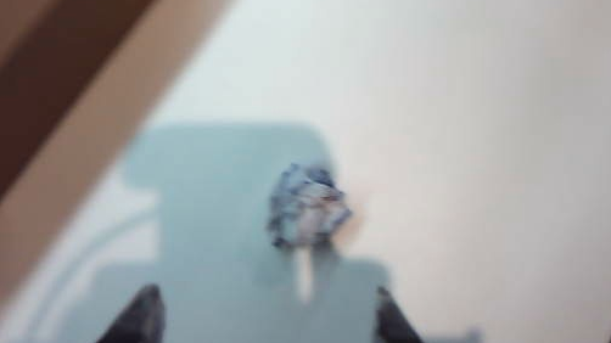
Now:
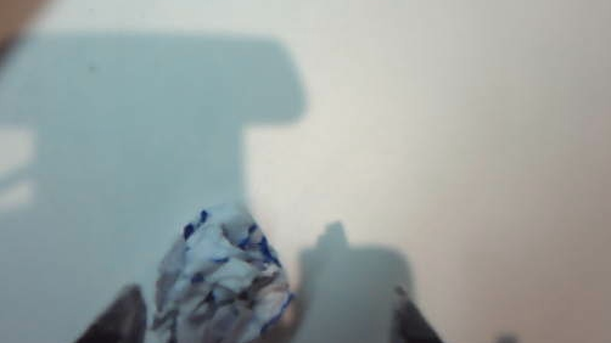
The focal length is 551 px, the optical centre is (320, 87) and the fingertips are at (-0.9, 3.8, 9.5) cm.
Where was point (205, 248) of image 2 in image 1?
[297, 178]
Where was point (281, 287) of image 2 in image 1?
[341, 204]
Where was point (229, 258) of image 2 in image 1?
[311, 182]
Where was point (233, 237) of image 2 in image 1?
[311, 176]
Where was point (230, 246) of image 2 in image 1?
[311, 179]
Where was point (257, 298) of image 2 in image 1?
[328, 209]
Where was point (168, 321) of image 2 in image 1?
[277, 222]
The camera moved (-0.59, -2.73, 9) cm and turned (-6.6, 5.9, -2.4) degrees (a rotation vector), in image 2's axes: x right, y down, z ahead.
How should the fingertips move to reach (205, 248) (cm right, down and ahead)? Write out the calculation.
Match in image 1: (297, 178)
Lens distortion: small
Corrected for the turn = (297, 178) rotated by (6.6, -5.9, 2.4) degrees = (238, 112)
Disparity in y = 112 - 248 = -136 px
Pixels from centre = 112 - 87 = 25 px
Depth = (focal length · move down - pixels from centre · move ahead) / disparity = (551 · (-2.73) - 25 · 9) / (-136) = (-1504.23 - 225) / (-136) = -1729.23 / (-136) = 12.7 cm
Right of the camera = (x - centre x) · depth / focal length = (205 - 320) · 12.7 / 551 = -2.7 cm
Down from the camera = (y - centre y) · depth / focal length = (248 - 87) · 12.7 / 551 = 3.7 cm
From the fingertips = (right, down, depth) - fingertips = (-2.7, 3.7, 12.7) - (-0.9, 3.8, 9.5) = (-1.8, -0.1, 3.2) cm
Between the fingers? no
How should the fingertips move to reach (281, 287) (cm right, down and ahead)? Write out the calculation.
Match in image 1: (341, 204)
Lens distortion: small
Corrected for the turn = (341, 204) rotated by (6.6, -5.9, 2.4) degrees = (281, 139)
Disparity in y = 139 - 287 = -148 px
Pixels from centre = 139 - 87 = 52 px
Depth = (focal length · move down - pixels from centre · move ahead) / disparity = (551 · (-2.73) - 52 · 9) / (-148) = (-1504.23 - 468) / (-148) = -1972.23 / (-148) = 13.3 cm
Right of the camera = (x - centre x) · depth / focal length = (281 - 320) · 13.3 / 551 = -0.9 cm
Down from the camera = (y - centre y) · depth / focal length = (287 - 87) · 13.3 / 551 = 4.8 cm
From the fingertips = (right, down, depth) - fingertips = (-0.9, 4.8, 13.3) - (-0.9, 3.8, 9.5) = (0.0, 1.0, 3.8) cm
Between the fingers? no
